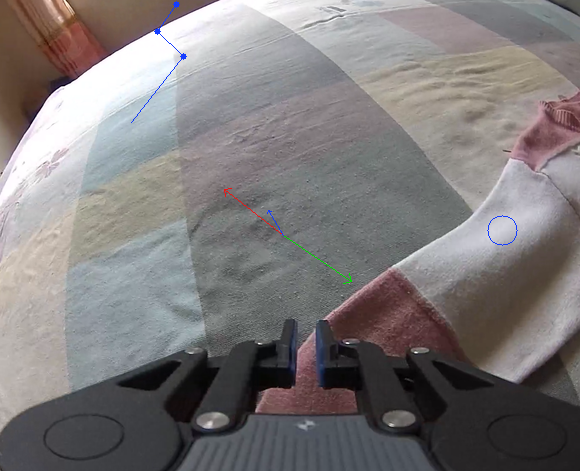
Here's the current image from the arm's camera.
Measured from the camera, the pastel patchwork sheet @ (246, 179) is 12.2 inches away.
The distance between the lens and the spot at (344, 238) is 9.8 inches.
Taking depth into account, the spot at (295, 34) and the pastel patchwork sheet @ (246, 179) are 14.7 inches apart.
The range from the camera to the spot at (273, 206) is 11.1 inches.
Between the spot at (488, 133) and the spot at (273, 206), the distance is 9.3 inches.
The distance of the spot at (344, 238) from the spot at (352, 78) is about 9.6 inches.
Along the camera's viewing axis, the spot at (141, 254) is 11.6 inches out.
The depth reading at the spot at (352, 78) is 14.6 inches.
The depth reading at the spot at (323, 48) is 17.3 inches.
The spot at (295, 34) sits 19.7 inches from the camera.
